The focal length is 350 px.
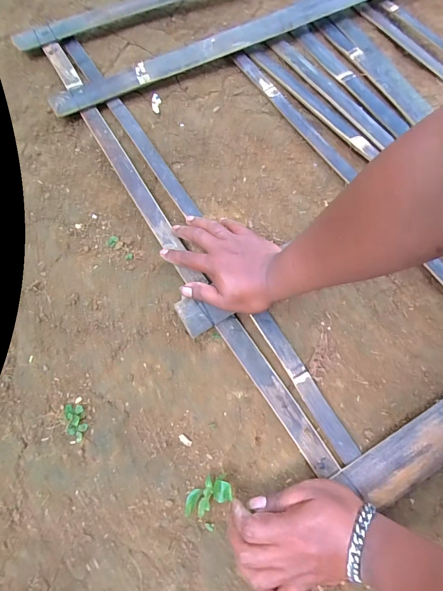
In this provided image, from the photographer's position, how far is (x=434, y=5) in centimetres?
77.6

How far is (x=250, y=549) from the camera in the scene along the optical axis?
334 mm

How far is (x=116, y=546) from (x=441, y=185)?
1.434ft

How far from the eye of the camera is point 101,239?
0.50m

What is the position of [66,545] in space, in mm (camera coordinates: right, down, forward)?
(-160, 256, 362)

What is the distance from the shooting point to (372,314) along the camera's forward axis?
485 mm

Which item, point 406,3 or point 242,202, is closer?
point 242,202

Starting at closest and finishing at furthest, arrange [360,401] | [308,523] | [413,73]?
1. [308,523]
2. [360,401]
3. [413,73]

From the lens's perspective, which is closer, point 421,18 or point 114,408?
point 114,408

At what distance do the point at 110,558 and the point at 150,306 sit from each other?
27.8cm

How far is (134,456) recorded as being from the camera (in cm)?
40.2

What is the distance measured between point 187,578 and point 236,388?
0.20m

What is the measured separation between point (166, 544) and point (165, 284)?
300 millimetres

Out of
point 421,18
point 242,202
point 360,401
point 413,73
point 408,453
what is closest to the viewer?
point 408,453

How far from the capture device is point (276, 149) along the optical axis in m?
0.58

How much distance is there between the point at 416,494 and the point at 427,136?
384 millimetres

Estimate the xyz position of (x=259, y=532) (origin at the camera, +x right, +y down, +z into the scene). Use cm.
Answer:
(3.5, 21.9, 32.7)

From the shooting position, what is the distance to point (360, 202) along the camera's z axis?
271 millimetres

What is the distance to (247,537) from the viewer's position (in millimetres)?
334

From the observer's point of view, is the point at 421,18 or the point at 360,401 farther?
the point at 421,18

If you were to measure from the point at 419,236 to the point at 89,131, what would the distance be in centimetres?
51.0

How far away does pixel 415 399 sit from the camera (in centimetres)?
44.7

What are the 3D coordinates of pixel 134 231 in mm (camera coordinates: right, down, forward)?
(-127, -93, 514)
